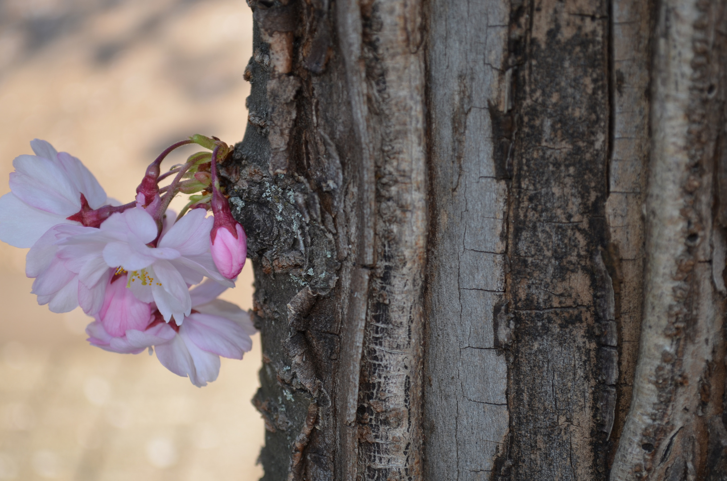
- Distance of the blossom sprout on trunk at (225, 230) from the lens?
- ~153 millimeters
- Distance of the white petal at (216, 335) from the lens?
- ~169 millimeters
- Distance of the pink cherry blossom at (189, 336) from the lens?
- ~168 millimeters
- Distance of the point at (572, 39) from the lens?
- ~137 millimeters
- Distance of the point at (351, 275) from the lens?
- ~151 millimeters
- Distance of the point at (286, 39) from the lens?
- ~144 millimeters
